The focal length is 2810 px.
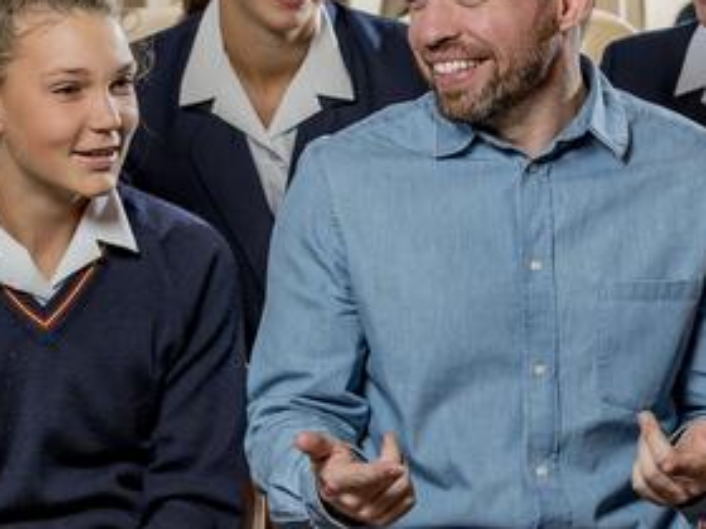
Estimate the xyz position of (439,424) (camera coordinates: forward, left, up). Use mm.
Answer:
(2767, -85, -157)

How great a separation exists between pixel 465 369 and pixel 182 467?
34 centimetres

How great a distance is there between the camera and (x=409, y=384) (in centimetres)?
277

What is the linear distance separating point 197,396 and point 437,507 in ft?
1.03

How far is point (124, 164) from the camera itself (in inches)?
138

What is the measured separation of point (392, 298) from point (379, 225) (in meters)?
0.07

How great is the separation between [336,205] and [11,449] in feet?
1.40

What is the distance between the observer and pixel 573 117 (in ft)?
9.34

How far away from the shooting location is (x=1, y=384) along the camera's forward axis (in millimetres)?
2912

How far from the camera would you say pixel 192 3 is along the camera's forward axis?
3.75 metres

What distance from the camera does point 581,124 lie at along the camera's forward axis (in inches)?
111

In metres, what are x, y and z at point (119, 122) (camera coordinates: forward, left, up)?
(3.01, 0.25, 0.15)

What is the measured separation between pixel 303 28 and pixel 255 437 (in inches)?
33.8

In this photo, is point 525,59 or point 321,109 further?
point 321,109

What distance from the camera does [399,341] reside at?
2778 mm

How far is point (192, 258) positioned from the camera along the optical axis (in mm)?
2992

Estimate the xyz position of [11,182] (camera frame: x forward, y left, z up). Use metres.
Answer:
(3.01, 0.36, 0.09)

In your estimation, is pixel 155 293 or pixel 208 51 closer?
pixel 155 293

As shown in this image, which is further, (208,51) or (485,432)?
(208,51)

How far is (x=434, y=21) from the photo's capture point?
9.08ft

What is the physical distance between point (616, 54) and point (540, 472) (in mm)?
985
